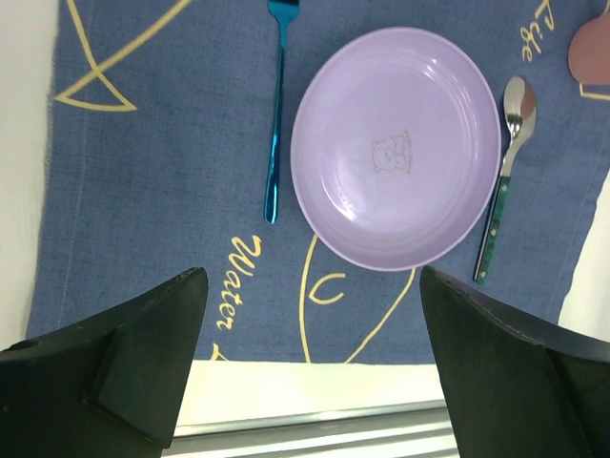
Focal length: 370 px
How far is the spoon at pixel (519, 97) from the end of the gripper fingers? 32.9 centimeters
